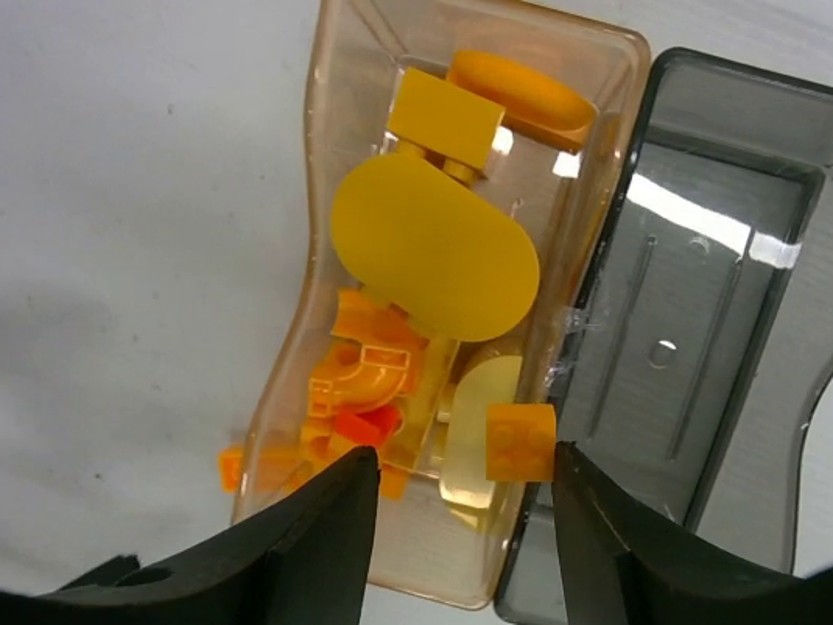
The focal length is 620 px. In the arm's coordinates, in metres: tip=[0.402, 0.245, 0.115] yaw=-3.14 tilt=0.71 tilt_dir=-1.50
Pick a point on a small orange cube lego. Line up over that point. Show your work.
Small orange cube lego: at (519, 429)
Where the gripper would land: (479, 413)
Gap right in the image ≈ 0.013 m
Gap up in the image ≈ 0.007 m (as if seen from straight overhead; perspective puts the point's pixel below the landing spot)
Image right, in the arm's axes = (cos(yaw), sin(yaw)) = (cos(-3.14), sin(-3.14)) = (-1.000, -0.002)
Image up, in the arm's axes = (-sin(yaw), cos(yaw)) = (0.002, -1.000)
Move = gap right × image right + gap up × image up = 0.013 × (-1.000, -0.002) + 0.007 × (0.002, -1.000) = (-0.013, -0.007) m
Target = tip + move = (0.402, 0.245) + (-0.013, -0.007) = (0.389, 0.238) m
Distance to move = √((-0.013)² + (-0.007)²) = 0.015 m
Lined up before the move (within 0.02 m)? 0.015 < 0.02, so yes
